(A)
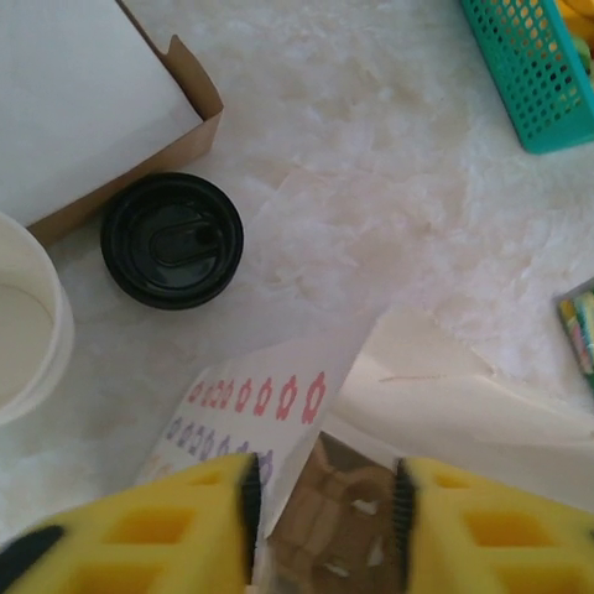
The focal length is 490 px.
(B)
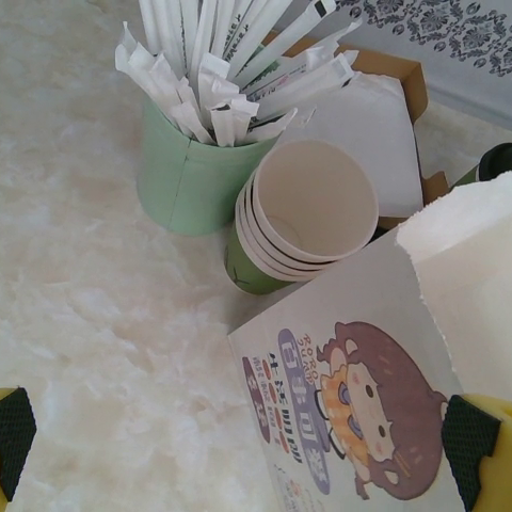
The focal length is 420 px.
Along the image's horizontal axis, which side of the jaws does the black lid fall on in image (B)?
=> right
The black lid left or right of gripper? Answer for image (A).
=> left
